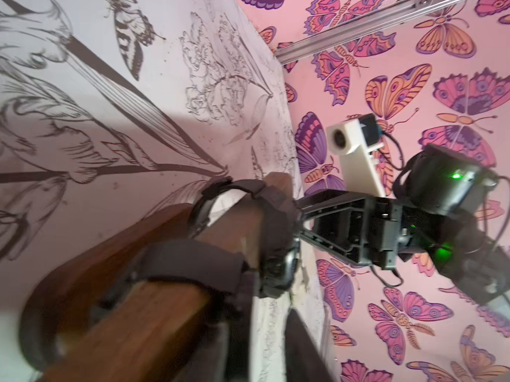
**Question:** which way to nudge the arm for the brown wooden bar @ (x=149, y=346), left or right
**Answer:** I'd say left.

